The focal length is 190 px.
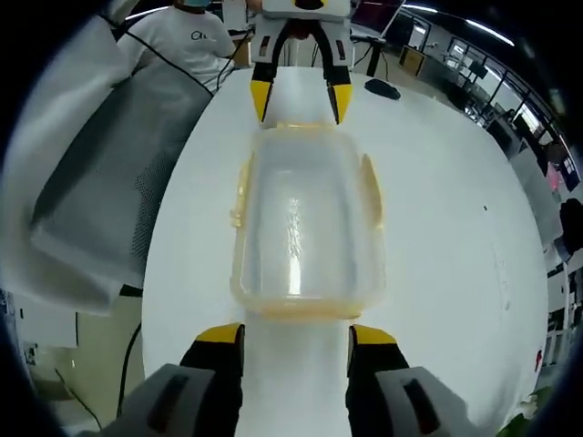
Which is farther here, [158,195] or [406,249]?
[158,195]

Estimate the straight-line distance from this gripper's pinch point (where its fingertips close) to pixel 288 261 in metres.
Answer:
0.079

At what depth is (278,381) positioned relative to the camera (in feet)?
0.495

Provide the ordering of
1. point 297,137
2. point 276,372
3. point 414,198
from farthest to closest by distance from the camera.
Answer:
1. point 297,137
2. point 414,198
3. point 276,372

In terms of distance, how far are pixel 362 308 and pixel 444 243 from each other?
163 millimetres

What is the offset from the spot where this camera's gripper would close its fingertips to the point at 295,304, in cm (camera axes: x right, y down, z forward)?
(-0.9, 1.8, 5.7)

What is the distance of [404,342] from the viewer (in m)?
0.166

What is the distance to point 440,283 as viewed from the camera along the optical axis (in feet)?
0.634

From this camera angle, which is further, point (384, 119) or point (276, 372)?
point (384, 119)

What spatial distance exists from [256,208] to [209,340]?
6.61 inches

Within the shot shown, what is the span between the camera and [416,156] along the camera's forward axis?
281 millimetres

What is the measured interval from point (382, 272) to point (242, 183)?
0.661ft

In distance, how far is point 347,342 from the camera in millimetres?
169

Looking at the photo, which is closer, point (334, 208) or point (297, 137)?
point (334, 208)

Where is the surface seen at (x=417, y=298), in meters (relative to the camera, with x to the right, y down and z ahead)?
(0.151, 0.079, 0.187)

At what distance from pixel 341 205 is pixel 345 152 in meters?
0.099

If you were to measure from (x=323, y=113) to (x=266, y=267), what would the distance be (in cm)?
29.7

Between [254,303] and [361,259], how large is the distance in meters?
0.125

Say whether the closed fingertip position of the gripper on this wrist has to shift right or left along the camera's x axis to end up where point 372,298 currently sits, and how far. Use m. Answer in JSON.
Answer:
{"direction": "right", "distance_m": 0.075}

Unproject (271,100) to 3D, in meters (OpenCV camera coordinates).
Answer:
(-0.043, -0.273, 0.326)

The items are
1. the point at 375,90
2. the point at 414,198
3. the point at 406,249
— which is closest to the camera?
the point at 406,249

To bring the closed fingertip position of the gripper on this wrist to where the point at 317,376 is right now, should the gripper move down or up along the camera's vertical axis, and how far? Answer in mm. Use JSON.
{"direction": "down", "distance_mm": 92}

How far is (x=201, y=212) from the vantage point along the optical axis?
0.221 metres

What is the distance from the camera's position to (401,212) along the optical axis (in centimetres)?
23.1

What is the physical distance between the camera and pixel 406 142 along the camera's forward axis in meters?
0.294

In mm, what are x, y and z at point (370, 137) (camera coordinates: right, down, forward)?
(137, -169, 289)

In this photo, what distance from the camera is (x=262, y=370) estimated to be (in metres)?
0.155
